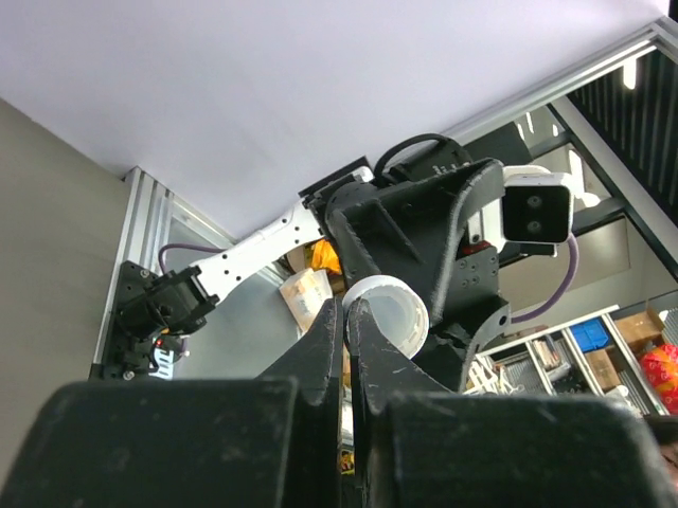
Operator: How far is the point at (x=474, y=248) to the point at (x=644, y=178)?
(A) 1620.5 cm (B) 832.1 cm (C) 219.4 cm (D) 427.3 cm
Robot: D
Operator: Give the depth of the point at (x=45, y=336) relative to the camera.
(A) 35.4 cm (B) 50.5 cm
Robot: B
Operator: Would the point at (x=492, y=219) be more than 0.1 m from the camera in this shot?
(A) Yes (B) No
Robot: A
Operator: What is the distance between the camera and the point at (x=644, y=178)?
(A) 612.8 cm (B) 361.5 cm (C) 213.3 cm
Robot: B
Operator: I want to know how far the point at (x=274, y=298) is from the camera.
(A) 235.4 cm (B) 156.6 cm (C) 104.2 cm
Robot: C
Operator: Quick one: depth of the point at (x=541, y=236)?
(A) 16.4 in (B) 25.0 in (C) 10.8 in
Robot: C
